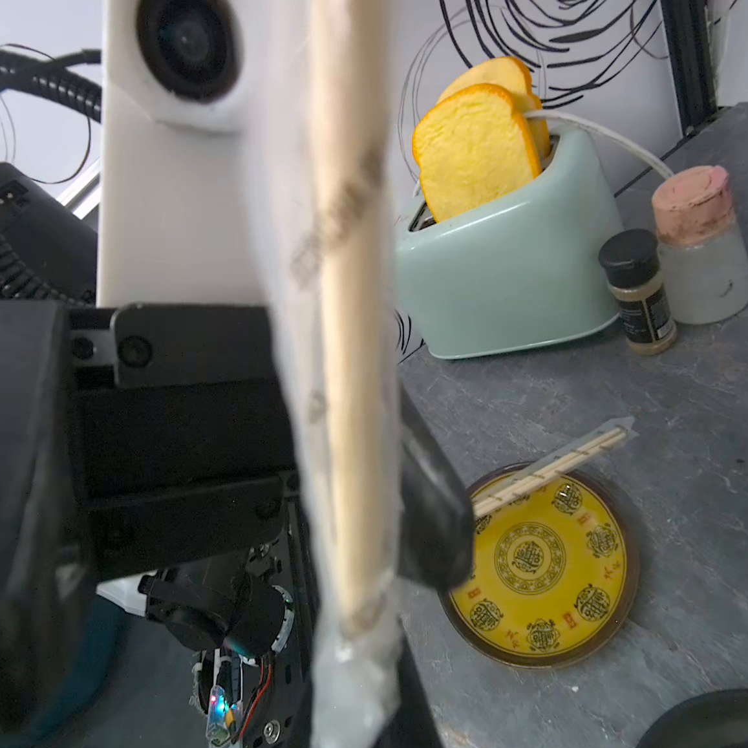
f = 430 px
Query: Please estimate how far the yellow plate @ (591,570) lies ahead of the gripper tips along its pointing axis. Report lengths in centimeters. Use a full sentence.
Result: Only counting the approach direction, the yellow plate @ (591,570) is forward of the fingertip plane by 16.1 cm.
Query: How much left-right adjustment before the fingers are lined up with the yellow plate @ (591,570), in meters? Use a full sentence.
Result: The lateral move that lines the hand up with the yellow plate @ (591,570) is 0.164 m to the right.
